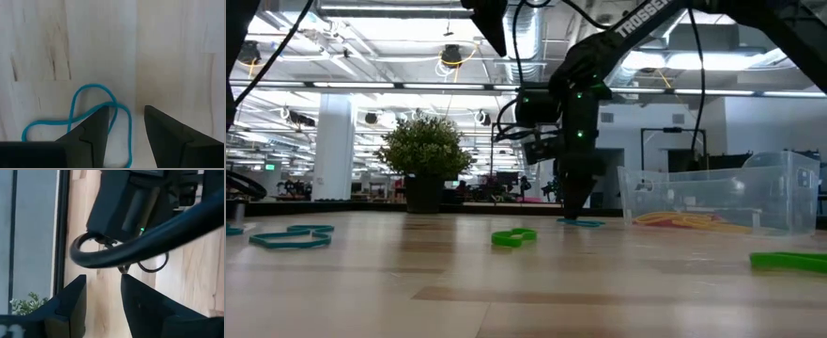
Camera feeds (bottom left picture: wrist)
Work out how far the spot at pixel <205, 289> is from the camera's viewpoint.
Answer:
Around 0.331m
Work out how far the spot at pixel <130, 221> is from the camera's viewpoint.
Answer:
Around 0.157m
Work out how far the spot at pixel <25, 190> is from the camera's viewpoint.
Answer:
Around 1.699m
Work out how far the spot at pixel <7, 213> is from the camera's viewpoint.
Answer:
Around 1.840m
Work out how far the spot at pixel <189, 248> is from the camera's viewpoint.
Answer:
Around 0.339m
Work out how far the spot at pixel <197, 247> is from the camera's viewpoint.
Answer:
Around 0.335m
